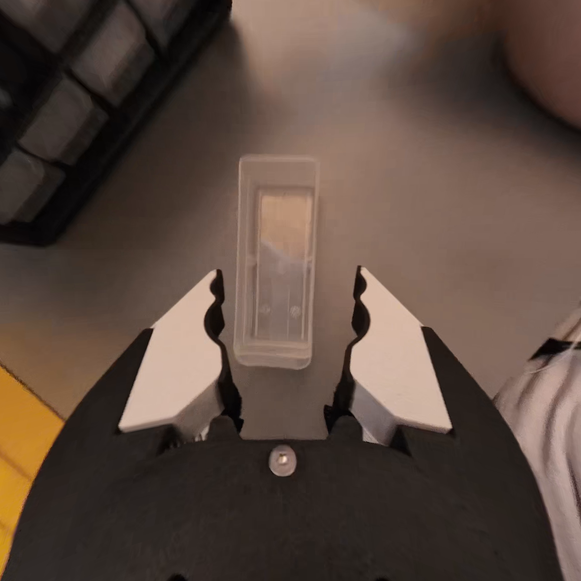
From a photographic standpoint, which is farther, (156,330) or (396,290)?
(396,290)

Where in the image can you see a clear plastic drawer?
(276, 260)

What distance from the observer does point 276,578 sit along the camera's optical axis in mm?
37

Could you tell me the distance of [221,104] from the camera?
0.21m

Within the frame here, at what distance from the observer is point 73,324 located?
0.744ft

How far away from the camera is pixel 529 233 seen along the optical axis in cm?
19.2

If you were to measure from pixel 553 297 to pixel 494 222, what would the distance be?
75mm

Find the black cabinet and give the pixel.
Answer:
(63, 103)

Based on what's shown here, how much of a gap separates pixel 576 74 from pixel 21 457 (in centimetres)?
47.0

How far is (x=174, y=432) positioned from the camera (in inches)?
2.42

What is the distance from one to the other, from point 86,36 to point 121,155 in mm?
77

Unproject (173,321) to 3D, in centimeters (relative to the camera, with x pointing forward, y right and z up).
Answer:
(9.3, -4.4, -1.2)

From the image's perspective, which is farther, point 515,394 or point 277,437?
point 515,394

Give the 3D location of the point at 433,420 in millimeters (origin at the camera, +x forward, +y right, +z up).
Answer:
(61, 35, -32)

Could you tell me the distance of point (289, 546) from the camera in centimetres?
4.0

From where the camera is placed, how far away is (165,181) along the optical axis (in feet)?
0.71

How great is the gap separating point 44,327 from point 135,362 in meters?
0.24

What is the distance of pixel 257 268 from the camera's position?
0.696ft

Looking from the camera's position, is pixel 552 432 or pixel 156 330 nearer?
pixel 156 330
